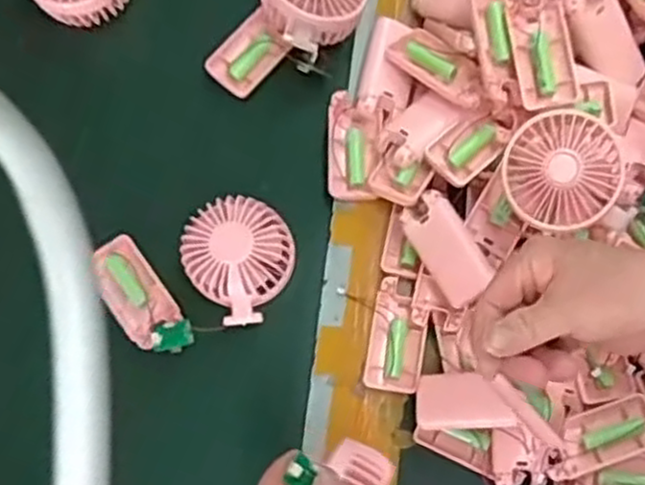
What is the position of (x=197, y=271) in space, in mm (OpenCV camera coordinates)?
(-98, 25, 616)

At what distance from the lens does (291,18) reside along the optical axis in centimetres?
65.4

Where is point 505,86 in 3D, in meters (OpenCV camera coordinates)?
(0.147, -0.123, 0.593)

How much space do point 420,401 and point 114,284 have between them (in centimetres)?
27.7

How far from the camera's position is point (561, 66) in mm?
580

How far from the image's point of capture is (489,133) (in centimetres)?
60.9

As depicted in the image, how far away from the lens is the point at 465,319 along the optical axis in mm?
587

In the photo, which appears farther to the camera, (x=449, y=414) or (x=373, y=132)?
(x=373, y=132)

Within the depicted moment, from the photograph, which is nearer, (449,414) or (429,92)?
(449,414)

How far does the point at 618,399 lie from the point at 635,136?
22.6cm

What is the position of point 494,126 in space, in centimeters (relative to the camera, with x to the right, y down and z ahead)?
(14.4, -9.6, 61.4)

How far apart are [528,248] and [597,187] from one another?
16.5 centimetres

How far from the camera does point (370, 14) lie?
688 mm

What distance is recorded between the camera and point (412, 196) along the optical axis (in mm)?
610

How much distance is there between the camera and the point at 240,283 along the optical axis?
1.990 ft

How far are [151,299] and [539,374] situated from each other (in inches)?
14.39

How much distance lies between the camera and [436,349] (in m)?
0.613

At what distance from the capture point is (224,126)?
85.5 cm

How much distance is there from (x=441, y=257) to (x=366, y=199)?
0.088m

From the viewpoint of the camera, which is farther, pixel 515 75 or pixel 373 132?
pixel 373 132

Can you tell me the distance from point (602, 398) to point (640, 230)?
13.7 cm
